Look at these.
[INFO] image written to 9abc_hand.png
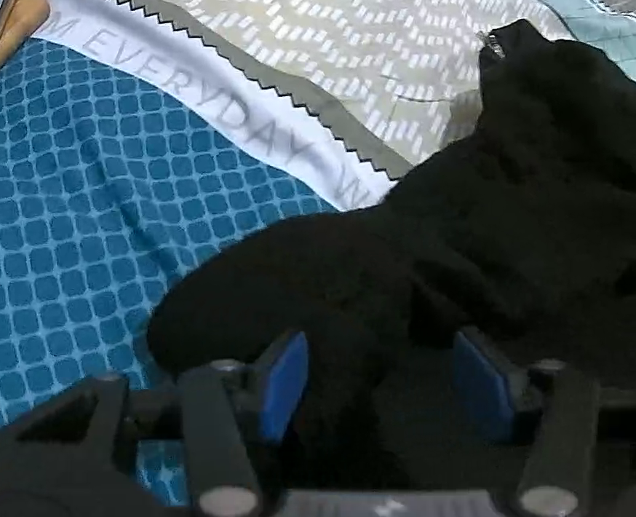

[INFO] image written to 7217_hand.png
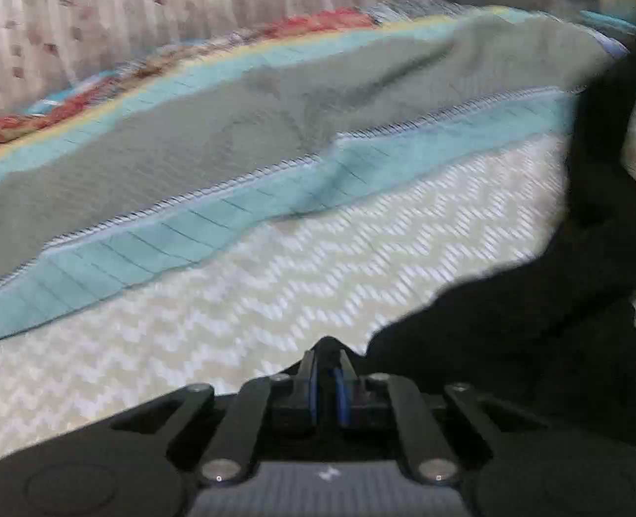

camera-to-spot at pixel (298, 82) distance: 46.4 centimeters.
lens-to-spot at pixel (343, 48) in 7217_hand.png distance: 51.4 centimeters.
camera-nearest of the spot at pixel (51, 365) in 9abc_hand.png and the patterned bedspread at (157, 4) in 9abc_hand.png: The spot at pixel (51, 365) in 9abc_hand.png.
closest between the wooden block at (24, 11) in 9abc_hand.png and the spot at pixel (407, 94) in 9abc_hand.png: The wooden block at (24, 11) in 9abc_hand.png.
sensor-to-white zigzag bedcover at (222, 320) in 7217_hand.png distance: 25.5 centimeters.
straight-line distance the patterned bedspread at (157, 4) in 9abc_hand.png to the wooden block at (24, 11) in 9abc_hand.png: 7.8 centimeters.
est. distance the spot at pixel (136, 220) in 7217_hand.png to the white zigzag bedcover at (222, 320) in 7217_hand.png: 18.1 centimeters.
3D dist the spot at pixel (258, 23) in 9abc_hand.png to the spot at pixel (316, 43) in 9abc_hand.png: 3.8 centimeters.
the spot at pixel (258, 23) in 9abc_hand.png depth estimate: 29.8 centimeters.
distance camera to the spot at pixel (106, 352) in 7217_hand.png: 24.9 centimeters.
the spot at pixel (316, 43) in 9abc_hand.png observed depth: 31.0 centimeters.
